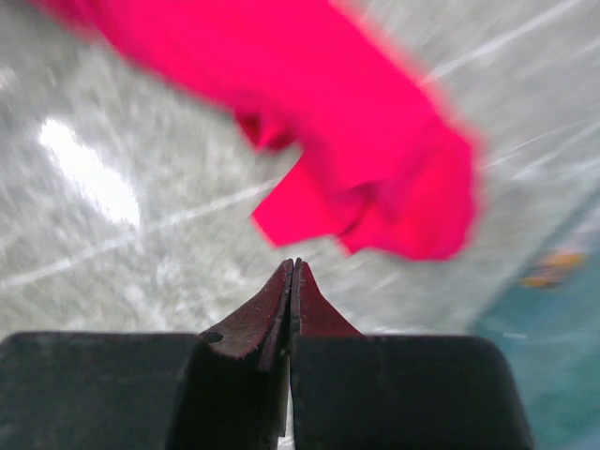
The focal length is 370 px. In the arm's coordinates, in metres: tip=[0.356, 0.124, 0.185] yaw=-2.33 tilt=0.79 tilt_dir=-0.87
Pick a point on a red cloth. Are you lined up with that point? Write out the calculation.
Red cloth: at (380, 180)
Where the gripper would land if lowered straight down: (281, 227)
Offset right in the image ~ 0.070 m
Offset up in the image ~ 0.038 m
Image right, in the arm's axes = (cos(yaw), sin(yaw)) = (cos(-2.33), sin(-2.33)) = (-0.688, -0.725)
Image up, in the arm's axes = (-sin(yaw), cos(yaw)) = (0.725, -0.688)
Move = offset right * image right + offset up * image up = 0.070 * (-0.688, -0.725) + 0.038 * (0.725, -0.688) = (-0.021, -0.077) m
Target = tip + move = (0.356, 0.124) + (-0.021, -0.077) = (0.335, 0.047) m
Length of the move = sqrt((-0.021)**2 + (-0.077)**2) = 0.080 m
Lined up (within 0.02 m)? 0.080 >= 0.02, so no
